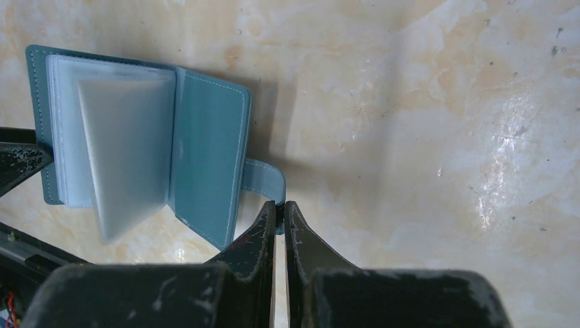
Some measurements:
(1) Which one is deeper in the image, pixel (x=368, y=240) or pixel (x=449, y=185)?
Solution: Given pixel (x=449, y=185) and pixel (x=368, y=240), the farther one from the lens is pixel (x=368, y=240).
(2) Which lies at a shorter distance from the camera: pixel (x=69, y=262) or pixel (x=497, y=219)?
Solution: Between pixel (x=69, y=262) and pixel (x=497, y=219), the one more in the foreground is pixel (x=497, y=219).
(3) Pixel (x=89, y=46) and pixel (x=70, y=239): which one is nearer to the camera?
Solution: Looking at pixel (x=89, y=46) and pixel (x=70, y=239), the camera sits closer to pixel (x=89, y=46).
